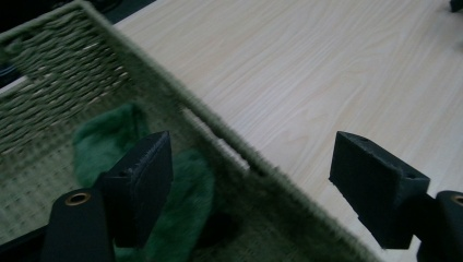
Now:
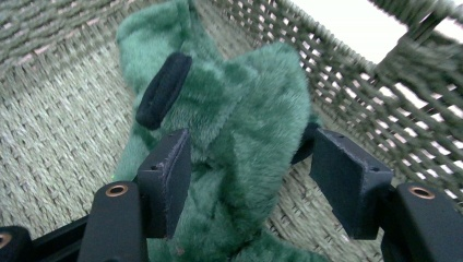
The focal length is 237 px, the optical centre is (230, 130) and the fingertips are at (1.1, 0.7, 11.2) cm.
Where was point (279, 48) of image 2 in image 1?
[189, 157]
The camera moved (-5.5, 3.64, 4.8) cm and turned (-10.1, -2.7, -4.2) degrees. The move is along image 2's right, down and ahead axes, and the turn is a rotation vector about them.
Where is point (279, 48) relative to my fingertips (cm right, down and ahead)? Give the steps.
Match in image 1: (189, 157)
Lens distortion: small
Corrected for the turn = (189, 157) rotated by (10.1, 2.7, 4.2) degrees = (200, 112)
Parallax in x = 200 - 279 = -79 px
Pixels from centre = 200 - 230 = -30 px
Depth = (focal length * move right - pixels from centre * move ahead) / parallax = (237 * (-5.5) - (-30) * 4.8) / (-79) = (-1303.5 - (-144)) / (-79) = -1159.5 / (-79) = 14.7 cm
Right of the camera = (x - centre x) * depth / focal length = (279 - 230) * 14.7 / 237 = 3.0 cm
Down from the camera = (y - centre y) * depth / focal length = (48 - 130) * 14.7 / 237 = -5.1 cm
Offset = (right, down, depth) - fingertips = (3.0, -5.1, 14.7) - (1.1, 0.7, 11.2) = (1.9, -5.8, 3.5) cm
Between the fingers? no
